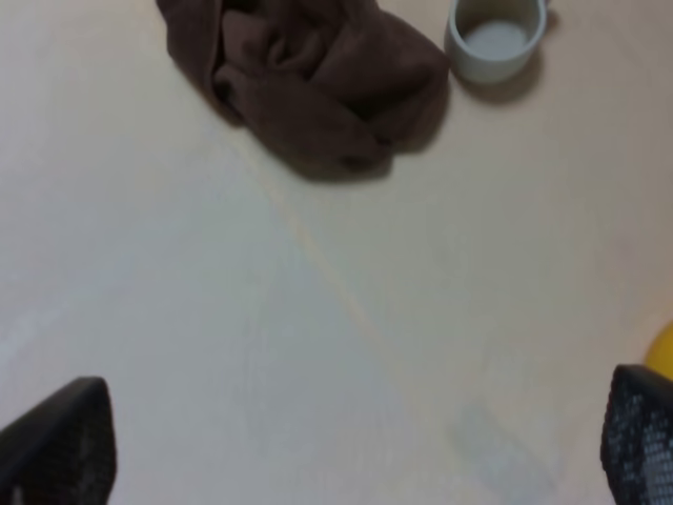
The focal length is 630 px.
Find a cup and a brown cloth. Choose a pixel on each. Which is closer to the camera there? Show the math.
Cup: pixel (494, 36), depth ~ 39.1 cm
Brown cloth: pixel (332, 79), depth ~ 35.5 cm
Compare the depths: 35.5 < 39.1
Closer: brown cloth
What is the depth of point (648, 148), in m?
0.380
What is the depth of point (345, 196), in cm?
39.1
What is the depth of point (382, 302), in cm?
38.3
